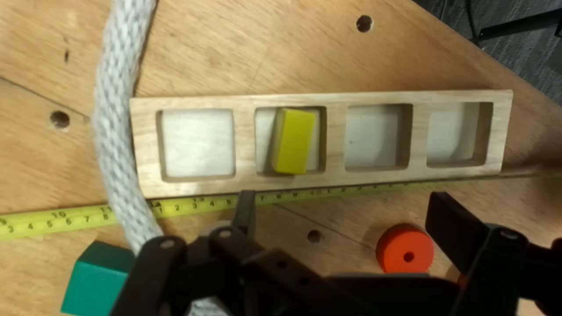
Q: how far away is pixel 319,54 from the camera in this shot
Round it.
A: 18 centimeters
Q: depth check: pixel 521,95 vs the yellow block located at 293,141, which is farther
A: pixel 521,95
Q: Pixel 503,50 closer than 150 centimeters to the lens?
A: yes
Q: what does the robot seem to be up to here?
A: sorting blocks into a wooden tray
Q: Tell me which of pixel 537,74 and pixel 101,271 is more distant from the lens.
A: pixel 537,74
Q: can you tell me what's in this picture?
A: a wooden tray with four compartments sits on a wooden surface with a block in one of them, surrounded by a thick rope, a tape measure, a green block and a round red piece, with dark gripper parts at the bottom.
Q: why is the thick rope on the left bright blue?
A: the rope isn't blue, it's a whitish grey.
